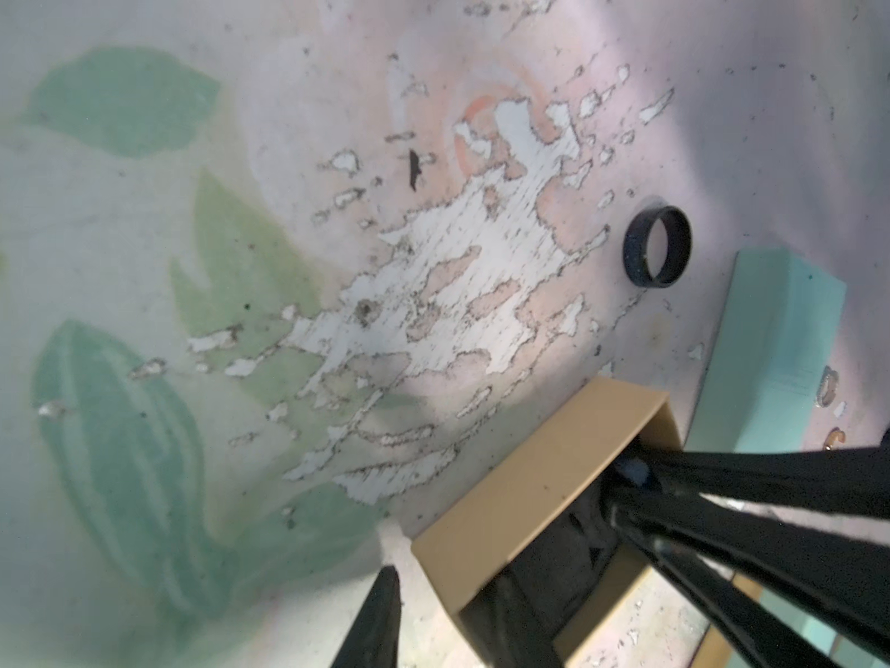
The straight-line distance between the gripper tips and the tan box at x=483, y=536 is 1.4 cm.
